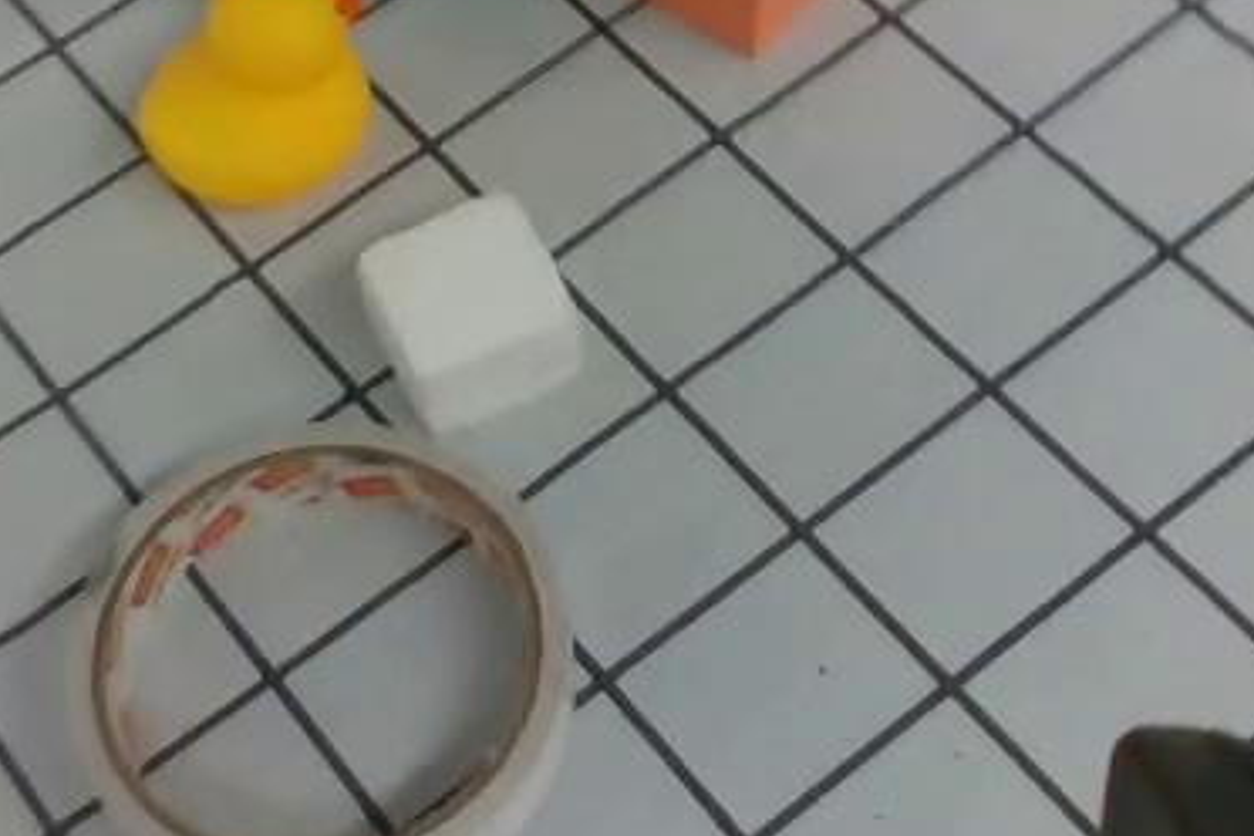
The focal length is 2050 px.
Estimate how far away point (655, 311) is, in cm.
42.1
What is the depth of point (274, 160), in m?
0.43
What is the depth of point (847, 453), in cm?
40.0
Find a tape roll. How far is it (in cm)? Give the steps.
Location: (217, 500)
Opposite edges: (79, 674), (568, 674)
Size in the image = 568 - 79 = 489 px
Physical size: about 8.9 cm
Distance from the camera = focal length * physical size / size in the image = 2050 * 8.9 / 489 = 37.3 cm
